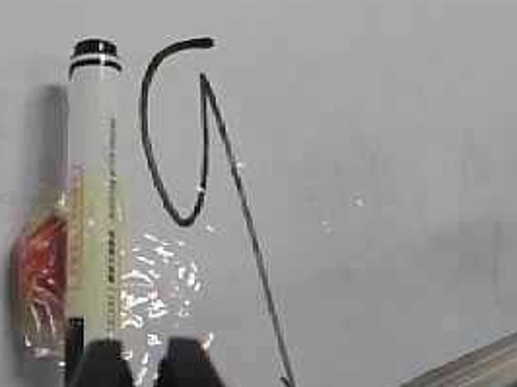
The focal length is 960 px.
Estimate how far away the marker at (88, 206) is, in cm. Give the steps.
Real span ~ 1.5 cm
Opposite edges: (67, 206), (119, 206)
Apparent span = 119 - 67 = 52 px
Depth = focal length * real span / apparent span = 960 * 1.5 / 52 = 27.7 cm
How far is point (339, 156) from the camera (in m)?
0.377
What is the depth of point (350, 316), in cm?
36.1
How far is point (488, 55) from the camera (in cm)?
46.6
